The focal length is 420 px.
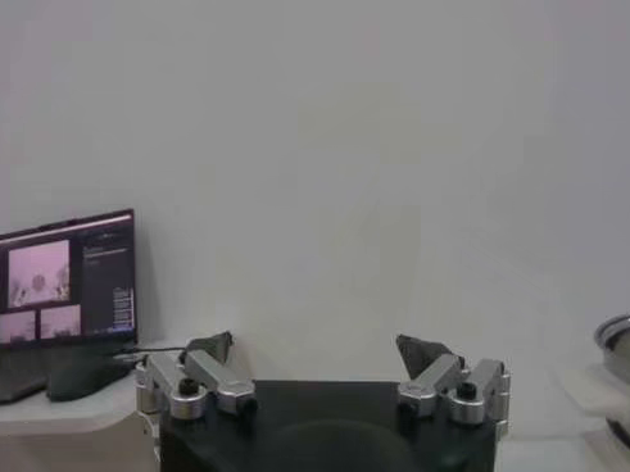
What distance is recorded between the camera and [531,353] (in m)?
0.654

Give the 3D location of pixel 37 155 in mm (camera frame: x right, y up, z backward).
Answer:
(-595, 172, -878)

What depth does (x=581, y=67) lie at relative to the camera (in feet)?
2.111

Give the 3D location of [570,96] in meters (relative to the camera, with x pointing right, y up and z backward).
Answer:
(0.384, 0.209, -0.645)

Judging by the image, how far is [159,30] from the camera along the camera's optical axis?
2.675 feet

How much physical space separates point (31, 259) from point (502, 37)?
3.155 ft

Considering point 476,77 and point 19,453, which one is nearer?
point 476,77

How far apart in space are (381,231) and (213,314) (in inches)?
13.59

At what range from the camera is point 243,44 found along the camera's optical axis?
0.775 meters

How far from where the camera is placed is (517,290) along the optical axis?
25.96 inches

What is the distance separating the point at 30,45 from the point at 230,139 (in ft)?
1.732

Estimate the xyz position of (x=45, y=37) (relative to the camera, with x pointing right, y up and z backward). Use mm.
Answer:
(-578, 424, -877)

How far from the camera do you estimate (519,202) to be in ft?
2.165

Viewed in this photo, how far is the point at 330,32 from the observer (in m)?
0.738

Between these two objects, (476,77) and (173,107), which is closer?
(476,77)

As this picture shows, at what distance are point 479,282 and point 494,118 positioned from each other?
0.259m

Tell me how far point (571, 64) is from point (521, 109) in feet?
0.309

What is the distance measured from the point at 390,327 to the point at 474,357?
0.136m

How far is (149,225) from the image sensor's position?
2.670 ft

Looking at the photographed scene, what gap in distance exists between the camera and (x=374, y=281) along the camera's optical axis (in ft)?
2.339

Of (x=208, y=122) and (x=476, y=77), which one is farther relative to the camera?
(x=208, y=122)
